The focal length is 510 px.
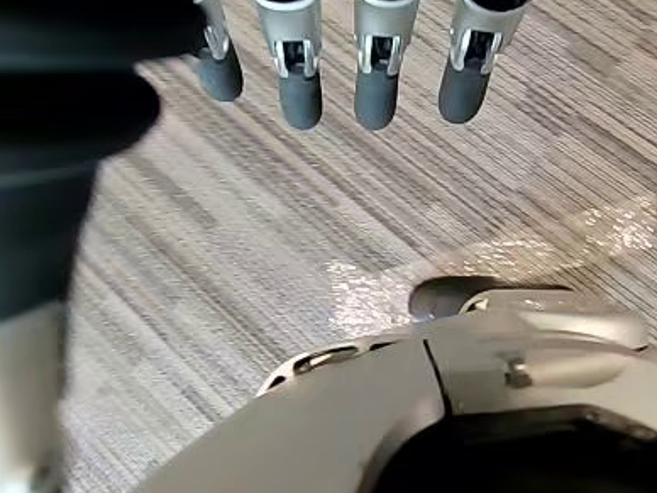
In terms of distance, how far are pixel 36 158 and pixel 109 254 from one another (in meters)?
0.716

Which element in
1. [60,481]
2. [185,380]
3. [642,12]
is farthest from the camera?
[185,380]

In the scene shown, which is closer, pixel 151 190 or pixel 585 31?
pixel 585 31

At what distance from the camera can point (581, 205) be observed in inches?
22.55

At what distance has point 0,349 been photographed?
0.080 metres

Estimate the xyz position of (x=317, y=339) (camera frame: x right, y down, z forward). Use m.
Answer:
(-0.013, 0.116, 0.637)

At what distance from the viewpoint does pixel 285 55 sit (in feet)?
0.489

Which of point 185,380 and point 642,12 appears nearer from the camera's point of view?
point 642,12

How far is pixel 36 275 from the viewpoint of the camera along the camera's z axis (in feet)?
0.235

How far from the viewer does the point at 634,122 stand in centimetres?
56.3

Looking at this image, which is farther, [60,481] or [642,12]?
[642,12]

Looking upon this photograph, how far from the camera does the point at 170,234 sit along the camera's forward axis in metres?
0.698

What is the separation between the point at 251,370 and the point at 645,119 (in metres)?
0.552

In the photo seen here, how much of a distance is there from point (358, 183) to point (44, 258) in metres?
0.575

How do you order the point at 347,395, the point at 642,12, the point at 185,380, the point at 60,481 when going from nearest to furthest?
the point at 60,481, the point at 347,395, the point at 642,12, the point at 185,380

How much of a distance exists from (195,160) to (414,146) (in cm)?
29.3

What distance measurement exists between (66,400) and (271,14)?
2.434ft

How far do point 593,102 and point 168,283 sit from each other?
0.573 m

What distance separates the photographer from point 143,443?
0.694 m

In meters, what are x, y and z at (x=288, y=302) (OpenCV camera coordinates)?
(-0.050, 0.071, 0.649)

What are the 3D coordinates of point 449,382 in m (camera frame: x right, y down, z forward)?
(0.048, 0.053, 0.200)

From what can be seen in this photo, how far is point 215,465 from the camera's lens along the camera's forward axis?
0.424 feet

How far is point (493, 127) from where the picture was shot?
60.0cm
